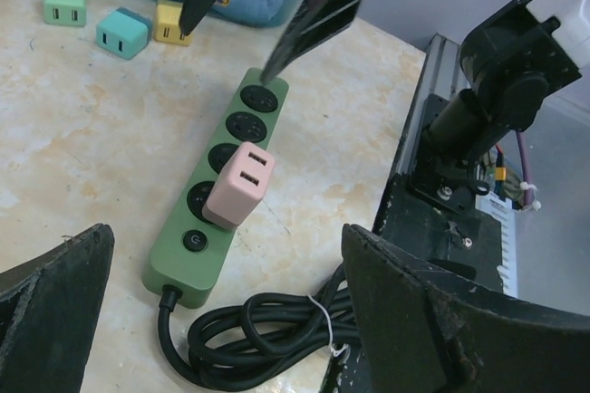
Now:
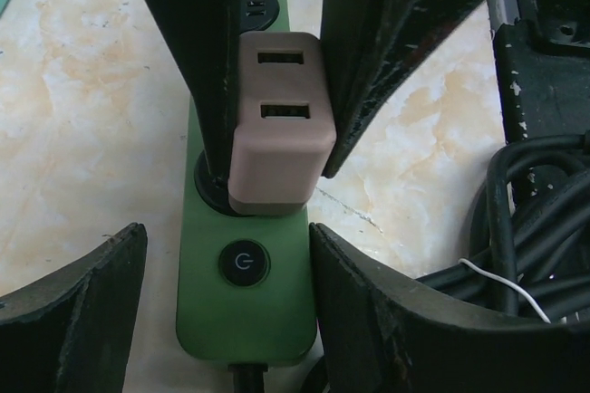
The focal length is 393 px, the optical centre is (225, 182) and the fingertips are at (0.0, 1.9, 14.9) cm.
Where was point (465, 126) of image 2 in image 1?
[355, 210]
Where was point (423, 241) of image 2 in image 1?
[311, 251]
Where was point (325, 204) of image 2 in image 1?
[268, 214]
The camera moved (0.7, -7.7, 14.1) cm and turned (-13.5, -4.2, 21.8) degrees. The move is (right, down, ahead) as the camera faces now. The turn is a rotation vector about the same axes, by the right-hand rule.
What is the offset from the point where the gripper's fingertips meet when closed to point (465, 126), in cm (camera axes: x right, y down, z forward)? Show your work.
In image 1: (355, 210)
Lens distortion: small
With the camera's turn undone = (355, 210) rotated by (13.5, 4.2, -21.8) degrees = (374, 59)
Disparity in x = 374 - 465 = -91 px
Pixels from centre = 374 - 225 = 149 px
Depth = (focal length * move right - pixels from centre * move ahead) / disparity = (393 * 0.7 - 149 * 14.1) / (-91) = (275.1 - 2100.9) / (-91) = -1825.8 / (-91) = 20.1 cm
Right of the camera = (x - centre x) * depth / focal length = (465 - 225) * 20.1 / 393 = 12.3 cm
Down from the camera = (y - centre y) * depth / focal length = (126 - 182) * 20.1 / 393 = -2.9 cm
From the fingertips = (right, down, depth) - fingertips = (12.3, -2.9, 20.1) - (0.0, 1.9, 14.9) = (12.3, -4.8, 5.2) cm
Would closing now pinch that exact spot? no
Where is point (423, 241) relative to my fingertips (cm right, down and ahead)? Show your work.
In image 1: (311, 251)
Lens distortion: small
With the camera's turn undone = (311, 251) rotated by (13.5, 4.2, -21.8) degrees = (343, 117)
Disparity in y = 117 - 241 = -124 px
Pixels from centre = 117 - 182 = -65 px
Depth = (focal length * move down - pixels from centre * move ahead) / disparity = (393 * (-7.7) - (-65) * 14.1) / (-124) = (-3026.1 - (-916.5)) / (-124) = -2109.6 / (-124) = 17.0 cm
Right of the camera = (x - centre x) * depth / focal length = (423 - 225) * 17.0 / 393 = 8.6 cm
Down from the camera = (y - centre y) * depth / focal length = (241 - 182) * 17.0 / 393 = 2.6 cm
From the fingertips = (right, down, depth) - fingertips = (8.6, 2.6, 17.0) - (0.0, 1.9, 14.9) = (8.6, 0.7, 2.1) cm
Would closing now pinch that exact spot? no
